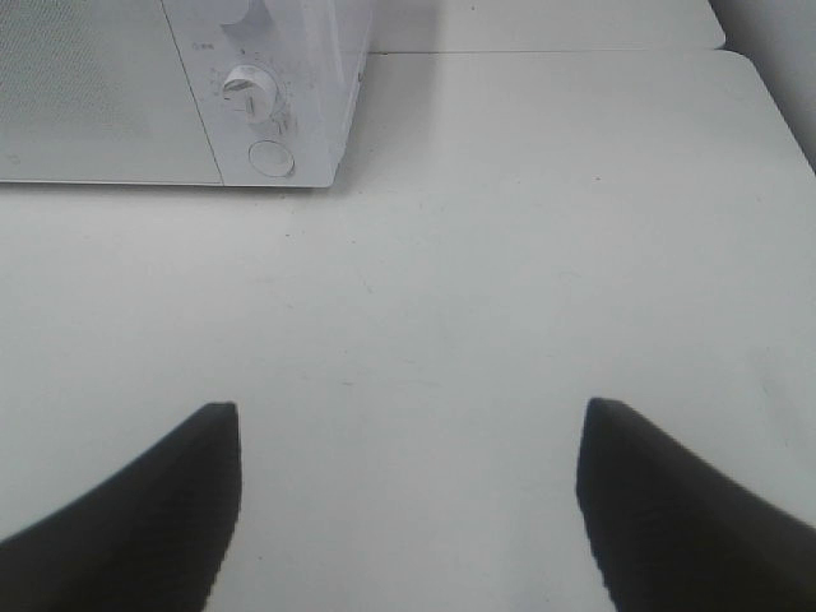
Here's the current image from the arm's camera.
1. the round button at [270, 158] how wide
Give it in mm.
35 millimetres
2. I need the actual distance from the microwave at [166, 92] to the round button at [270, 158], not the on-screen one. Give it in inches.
3.5 inches
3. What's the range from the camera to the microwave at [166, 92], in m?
0.473 metres
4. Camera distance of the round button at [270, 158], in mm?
510 millimetres
